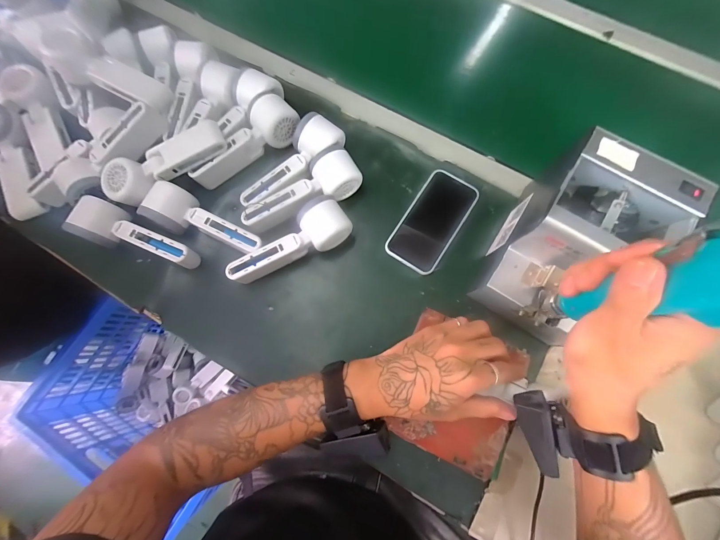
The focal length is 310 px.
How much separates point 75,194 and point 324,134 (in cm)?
31.7

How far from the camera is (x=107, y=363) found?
785 millimetres

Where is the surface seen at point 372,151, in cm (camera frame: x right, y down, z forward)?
(1.9, -17.6, 45.6)

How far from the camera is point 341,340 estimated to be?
0.408m

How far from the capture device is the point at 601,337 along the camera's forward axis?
0.213m

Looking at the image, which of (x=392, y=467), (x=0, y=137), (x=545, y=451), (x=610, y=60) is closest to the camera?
(x=545, y=451)

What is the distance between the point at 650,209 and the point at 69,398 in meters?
1.125

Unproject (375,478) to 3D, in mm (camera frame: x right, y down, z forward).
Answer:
(24, 326, 481)

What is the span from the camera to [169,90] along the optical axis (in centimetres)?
42.8

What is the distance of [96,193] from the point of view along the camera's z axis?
39.0 centimetres

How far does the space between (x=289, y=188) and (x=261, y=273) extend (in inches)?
4.66

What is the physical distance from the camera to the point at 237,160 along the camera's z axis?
0.428 m

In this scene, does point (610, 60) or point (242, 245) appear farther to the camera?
point (610, 60)

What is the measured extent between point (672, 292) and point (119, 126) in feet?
1.832

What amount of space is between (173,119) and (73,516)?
1.463ft

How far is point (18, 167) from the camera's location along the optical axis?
0.421 meters

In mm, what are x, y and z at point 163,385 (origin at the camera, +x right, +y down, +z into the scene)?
(-549, 321, 856)

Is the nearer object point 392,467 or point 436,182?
point 392,467

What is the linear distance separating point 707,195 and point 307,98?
1.564 ft

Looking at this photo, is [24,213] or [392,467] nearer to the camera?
[392,467]

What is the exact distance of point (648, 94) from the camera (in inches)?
19.62

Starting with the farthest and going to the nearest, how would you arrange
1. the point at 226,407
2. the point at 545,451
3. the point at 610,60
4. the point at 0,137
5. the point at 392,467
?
the point at 610,60
the point at 0,137
the point at 392,467
the point at 226,407
the point at 545,451

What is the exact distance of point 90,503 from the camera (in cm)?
24.3
